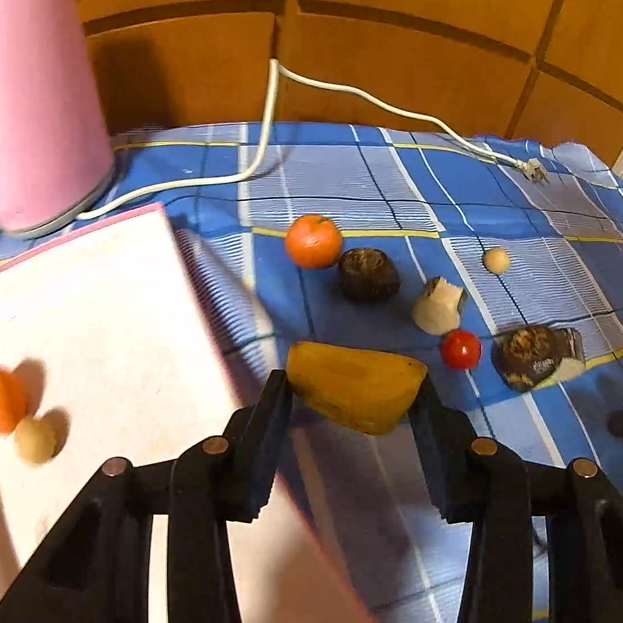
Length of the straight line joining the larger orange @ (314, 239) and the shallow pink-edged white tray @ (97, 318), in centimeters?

15.8 centimeters

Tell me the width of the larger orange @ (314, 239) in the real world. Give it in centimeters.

3.9 centimeters

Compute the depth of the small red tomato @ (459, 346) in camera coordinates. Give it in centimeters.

20.7 centimeters

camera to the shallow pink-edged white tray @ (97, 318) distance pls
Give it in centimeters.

18.4 centimeters

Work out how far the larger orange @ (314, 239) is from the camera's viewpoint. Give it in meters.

0.230 meters

